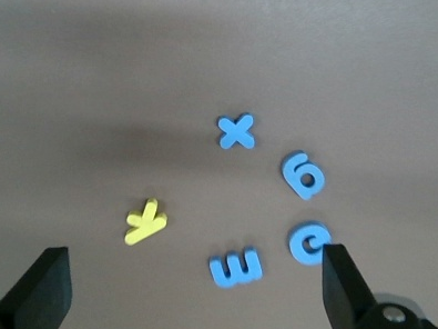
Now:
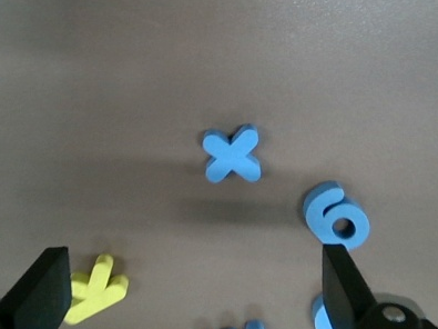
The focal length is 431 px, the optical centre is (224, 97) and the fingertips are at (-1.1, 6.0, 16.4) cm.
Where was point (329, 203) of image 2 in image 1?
[298, 163]
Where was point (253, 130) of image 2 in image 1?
[250, 116]
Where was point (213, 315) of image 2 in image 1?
[222, 242]
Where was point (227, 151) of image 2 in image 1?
[233, 129]
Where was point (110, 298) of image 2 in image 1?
[156, 226]
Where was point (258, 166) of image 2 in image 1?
[253, 139]
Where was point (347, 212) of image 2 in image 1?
[310, 170]
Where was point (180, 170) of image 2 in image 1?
[202, 141]
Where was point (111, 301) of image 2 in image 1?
[156, 229]
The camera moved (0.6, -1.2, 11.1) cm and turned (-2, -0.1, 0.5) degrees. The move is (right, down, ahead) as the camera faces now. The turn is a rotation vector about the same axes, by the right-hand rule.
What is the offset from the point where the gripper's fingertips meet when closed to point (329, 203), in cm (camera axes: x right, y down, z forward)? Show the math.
Same point in image 1: (298, 163)
Lens distortion: small
With the camera's turn undone = (298, 163) rotated by (2, 0.1, -0.5) degrees = (299, 147)
Parallax in y = 147 - 203 = -56 px
Pixels from centre = 147 - 97 = 50 px
Depth = (focal length * move down - pixels from centre * move ahead) / parallax = (431 * (-1.2) - 50 * 11.1) / (-56) = (-517.2 - 555) / (-56) = -1072.2 / (-56) = 19.1 cm
Right of the camera = (x - centre x) * depth / focal length = (329 - 224) * 19.1 / 431 = 4.7 cm
Down from the camera = (y - centre y) * depth / focal length = (203 - 97) * 19.1 / 431 = 4.7 cm
From the fingertips = (right, down, depth) - fingertips = (4.7, 4.7, 19.1) - (-1.1, 6.0, 16.4) = (5.8, -1.3, 2.7) cm
Would the fingertips close on that exact spot? no
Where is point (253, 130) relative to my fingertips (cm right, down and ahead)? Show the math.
Same point in image 1: (250, 116)
Lens distortion: small
With the camera's turn undone = (250, 116) rotated by (2, 0.1, -0.5) degrees = (251, 101)
Parallax in y = 101 - 130 = -29 px
Pixels from centre = 101 - 97 = 4 px
Depth = (focal length * move down - pixels from centre * move ahead) / parallax = (431 * (-1.2) - 4 * 11.1) / (-29) = (-517.2 - 44.4) / (-29) = -561.6 / (-29) = 19.4 cm
Right of the camera = (x - centre x) * depth / focal length = (253 - 224) * 19.4 / 431 = 1.3 cm
Down from the camera = (y - centre y) * depth / focal length = (130 - 97) * 19.4 / 431 = 1.5 cm
From the fingertips = (right, down, depth) - fingertips = (1.3, 1.5, 19.4) - (-1.1, 6.0, 16.4) = (2.4, -4.5, 3.0) cm
Would the fingertips close on that exact spot? no
